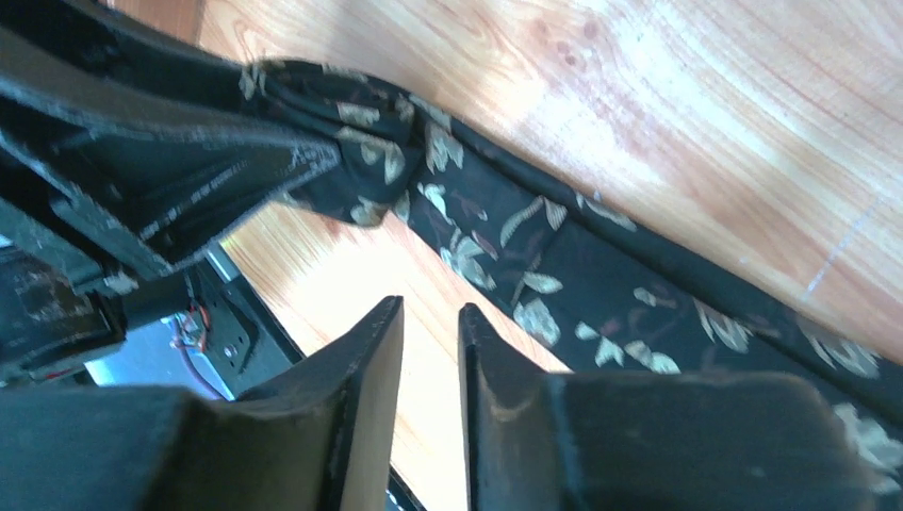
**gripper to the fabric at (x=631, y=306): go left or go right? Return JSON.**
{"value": "right"}

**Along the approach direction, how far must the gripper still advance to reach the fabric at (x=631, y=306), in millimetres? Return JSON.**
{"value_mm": 9}

